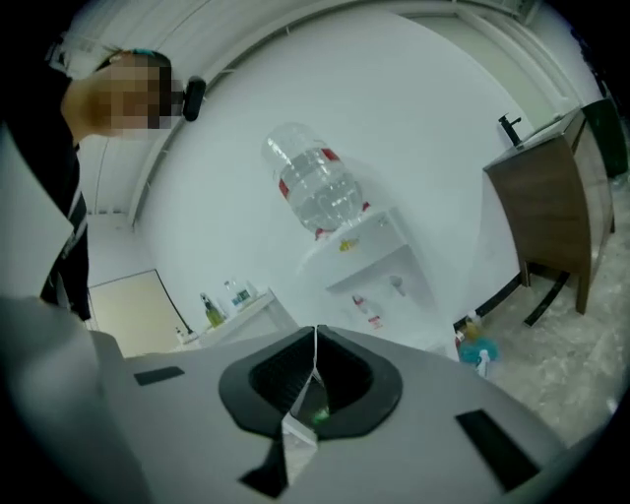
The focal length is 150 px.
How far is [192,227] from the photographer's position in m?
1.005

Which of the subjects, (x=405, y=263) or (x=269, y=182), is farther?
(x=269, y=182)

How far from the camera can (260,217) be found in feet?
2.607

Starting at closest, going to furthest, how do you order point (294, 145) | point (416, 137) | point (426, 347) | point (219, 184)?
point (426, 347)
point (294, 145)
point (416, 137)
point (219, 184)

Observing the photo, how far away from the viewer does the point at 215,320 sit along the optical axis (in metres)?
0.586

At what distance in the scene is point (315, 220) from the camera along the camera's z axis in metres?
0.459

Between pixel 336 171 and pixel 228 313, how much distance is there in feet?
3.705

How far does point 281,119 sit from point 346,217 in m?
0.766

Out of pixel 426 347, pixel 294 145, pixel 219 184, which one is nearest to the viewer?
pixel 426 347

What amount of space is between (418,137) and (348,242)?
2.314 feet

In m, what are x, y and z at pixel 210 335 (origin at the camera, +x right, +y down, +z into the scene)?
(-0.395, 0.313, 0.442)

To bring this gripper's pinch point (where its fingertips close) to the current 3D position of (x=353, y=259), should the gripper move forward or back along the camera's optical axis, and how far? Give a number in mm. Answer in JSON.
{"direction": "forward", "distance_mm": 266}

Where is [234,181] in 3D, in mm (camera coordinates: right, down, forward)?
(-513, -439, 819)

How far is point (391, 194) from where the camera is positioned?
0.627 metres

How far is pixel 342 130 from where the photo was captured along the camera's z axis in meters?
0.633

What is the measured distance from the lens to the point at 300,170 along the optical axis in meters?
0.433

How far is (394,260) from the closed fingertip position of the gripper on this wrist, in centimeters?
32.9

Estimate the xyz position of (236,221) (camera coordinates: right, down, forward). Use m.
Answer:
(-0.493, -0.182, 0.850)

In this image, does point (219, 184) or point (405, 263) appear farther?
point (219, 184)

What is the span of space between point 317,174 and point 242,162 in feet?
2.171

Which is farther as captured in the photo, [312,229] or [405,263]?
[312,229]

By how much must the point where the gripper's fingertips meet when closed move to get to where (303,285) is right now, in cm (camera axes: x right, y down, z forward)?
(-6.0, 13.2, 67.2)

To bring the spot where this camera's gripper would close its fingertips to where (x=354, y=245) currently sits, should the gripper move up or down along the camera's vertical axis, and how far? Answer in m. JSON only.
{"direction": "up", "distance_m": 0.067}

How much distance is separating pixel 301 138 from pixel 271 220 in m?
0.452

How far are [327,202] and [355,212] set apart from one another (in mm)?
100

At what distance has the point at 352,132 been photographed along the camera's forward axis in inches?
24.44

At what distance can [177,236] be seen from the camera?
1.103 meters
